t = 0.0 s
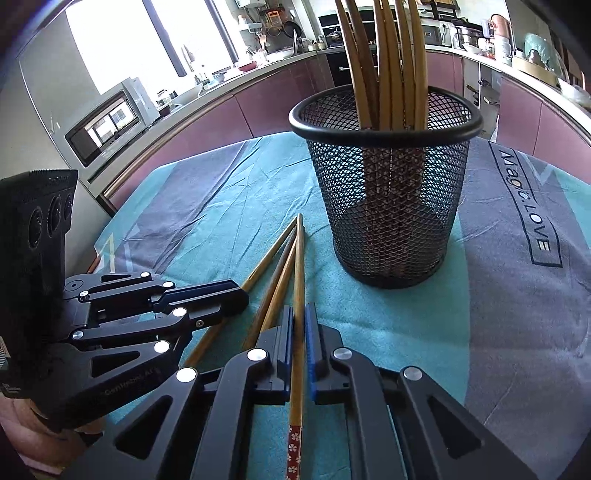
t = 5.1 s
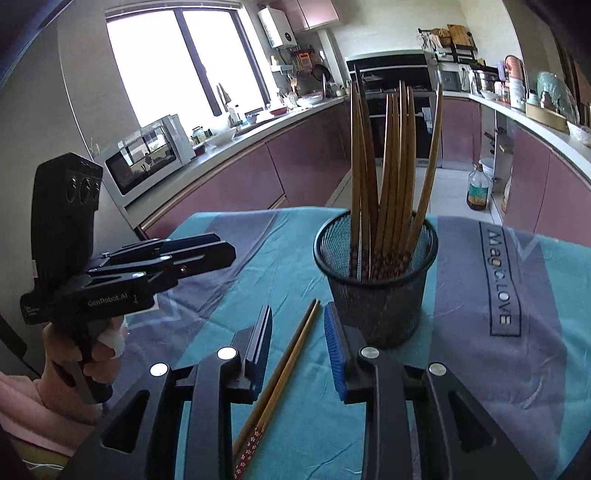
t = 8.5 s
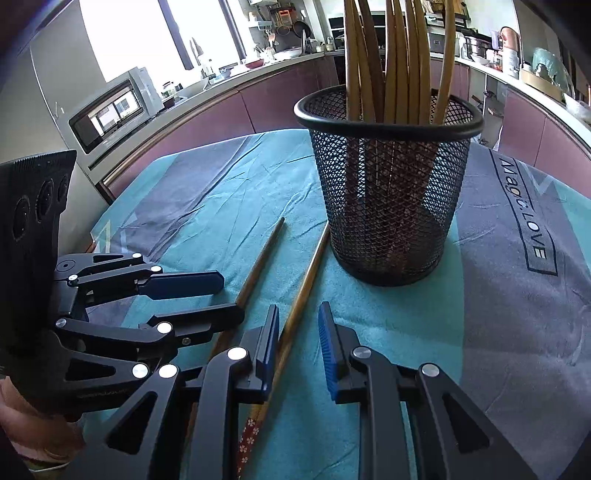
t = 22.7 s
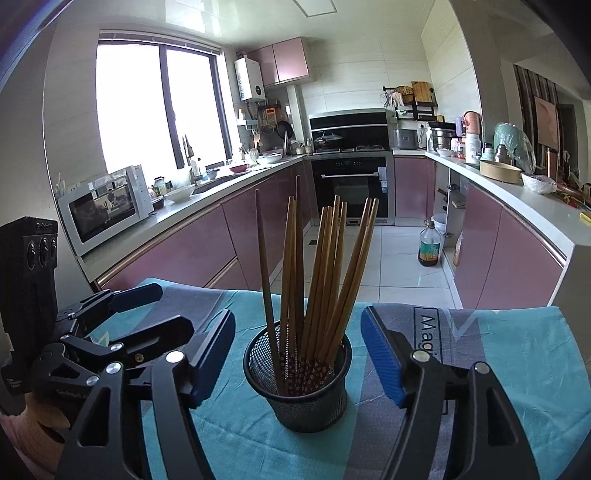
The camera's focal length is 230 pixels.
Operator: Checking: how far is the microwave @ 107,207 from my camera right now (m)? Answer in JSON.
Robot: {"result_m": 0.657}
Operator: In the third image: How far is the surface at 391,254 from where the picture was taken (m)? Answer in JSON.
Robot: {"result_m": 0.113}
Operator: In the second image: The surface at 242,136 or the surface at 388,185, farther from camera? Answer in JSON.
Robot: {"result": "surface at 242,136"}
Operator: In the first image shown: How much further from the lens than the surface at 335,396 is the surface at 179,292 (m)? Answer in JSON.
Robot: {"result_m": 0.063}
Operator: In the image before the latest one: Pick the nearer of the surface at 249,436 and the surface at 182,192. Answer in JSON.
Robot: {"result": "surface at 249,436"}
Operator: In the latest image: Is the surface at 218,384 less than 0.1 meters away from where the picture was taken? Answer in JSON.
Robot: {"result": false}
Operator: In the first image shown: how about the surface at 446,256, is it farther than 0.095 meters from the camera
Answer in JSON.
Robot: {"result": true}
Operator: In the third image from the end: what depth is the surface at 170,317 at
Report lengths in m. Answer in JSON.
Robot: {"result_m": 0.295}
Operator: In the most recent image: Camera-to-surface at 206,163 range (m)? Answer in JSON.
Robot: {"result_m": 1.943}
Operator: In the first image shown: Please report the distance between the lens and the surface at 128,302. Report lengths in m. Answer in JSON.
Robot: {"result_m": 0.115}
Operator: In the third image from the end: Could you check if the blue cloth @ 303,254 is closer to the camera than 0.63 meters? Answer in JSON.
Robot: {"result": true}
